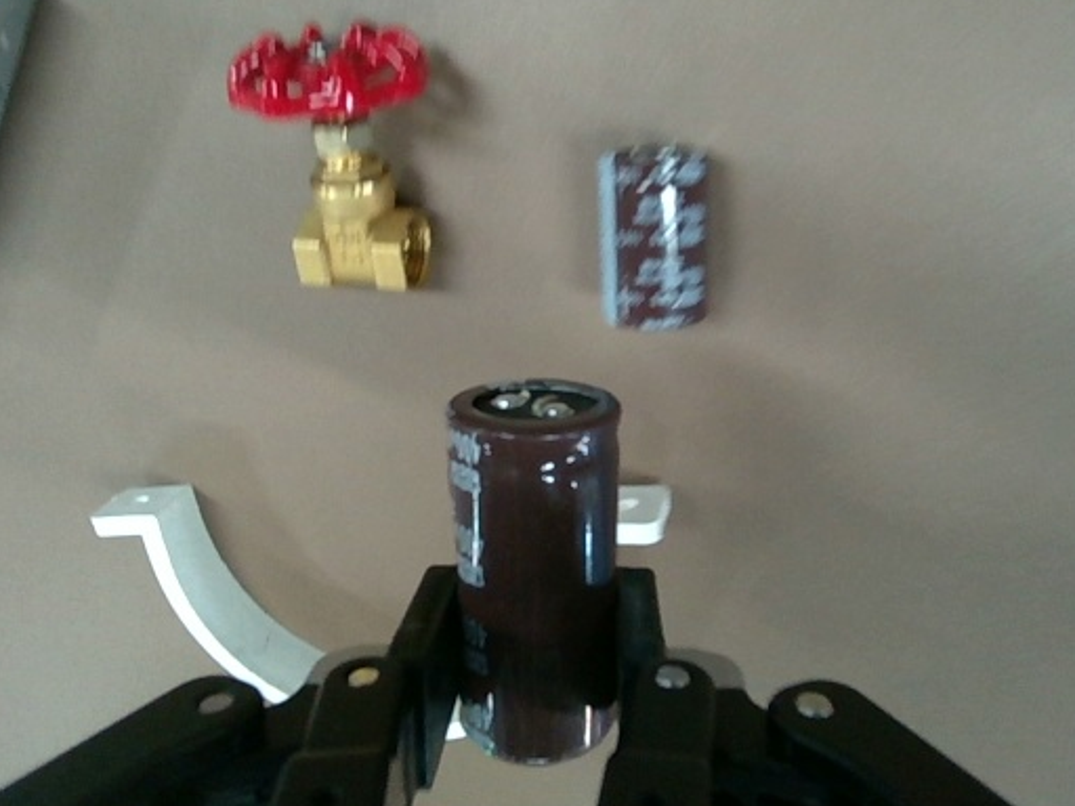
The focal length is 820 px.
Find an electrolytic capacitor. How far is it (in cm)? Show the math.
Location: (534, 569)
Endpoints: (534, 380), (534, 765)
Size in the image = 765 - 380 = 385 px
Actual size ≈ 6.6 cm
Distance = focal length * actual size / size in the image = 820 * 6.6 / 385 = 14.1 cm
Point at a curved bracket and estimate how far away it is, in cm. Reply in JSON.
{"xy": [194, 578], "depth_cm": 29.1}
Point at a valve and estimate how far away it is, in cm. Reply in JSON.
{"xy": [341, 158], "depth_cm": 22.5}
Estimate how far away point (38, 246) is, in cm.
28.0
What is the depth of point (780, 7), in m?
0.217
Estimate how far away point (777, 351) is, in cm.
24.6
